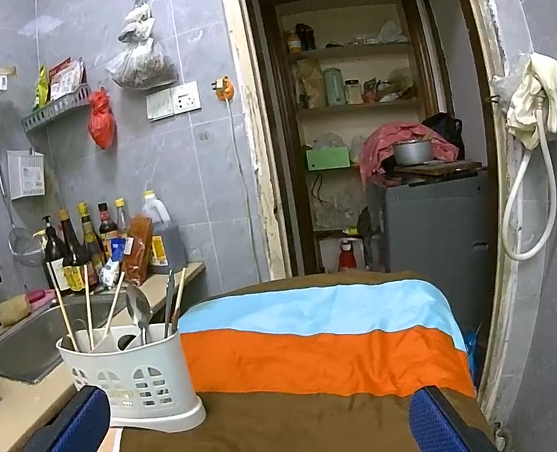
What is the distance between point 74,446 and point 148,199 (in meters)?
1.001

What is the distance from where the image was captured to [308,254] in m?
2.314

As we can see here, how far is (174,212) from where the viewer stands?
1071 mm

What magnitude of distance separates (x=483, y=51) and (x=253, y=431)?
42.87 inches

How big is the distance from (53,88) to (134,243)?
609 mm

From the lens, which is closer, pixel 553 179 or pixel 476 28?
pixel 553 179

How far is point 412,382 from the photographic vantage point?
1.369 feet

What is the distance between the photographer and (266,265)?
106.4 cm

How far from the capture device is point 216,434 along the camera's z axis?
0.367 m

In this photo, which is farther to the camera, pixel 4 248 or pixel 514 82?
pixel 4 248

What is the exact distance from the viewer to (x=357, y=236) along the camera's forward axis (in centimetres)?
214.1

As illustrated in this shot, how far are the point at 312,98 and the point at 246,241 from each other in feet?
4.601

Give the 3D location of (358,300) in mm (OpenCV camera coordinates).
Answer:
(150, 136, 645)

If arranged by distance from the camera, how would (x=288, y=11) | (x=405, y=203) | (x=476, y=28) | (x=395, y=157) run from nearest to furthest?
(x=476, y=28) → (x=405, y=203) → (x=395, y=157) → (x=288, y=11)

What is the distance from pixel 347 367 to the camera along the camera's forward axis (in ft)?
1.544

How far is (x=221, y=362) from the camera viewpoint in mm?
520

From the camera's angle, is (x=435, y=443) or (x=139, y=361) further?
(x=139, y=361)

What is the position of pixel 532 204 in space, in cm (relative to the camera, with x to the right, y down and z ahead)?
(72.5, -9.6, 83.2)

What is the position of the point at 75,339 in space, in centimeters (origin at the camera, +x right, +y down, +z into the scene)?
(-28.5, 15.0, 42.4)

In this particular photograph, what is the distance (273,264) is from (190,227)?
0.280 m

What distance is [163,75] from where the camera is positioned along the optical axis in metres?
0.927

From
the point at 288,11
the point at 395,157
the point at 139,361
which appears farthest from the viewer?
the point at 288,11

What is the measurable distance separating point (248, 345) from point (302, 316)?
0.397ft
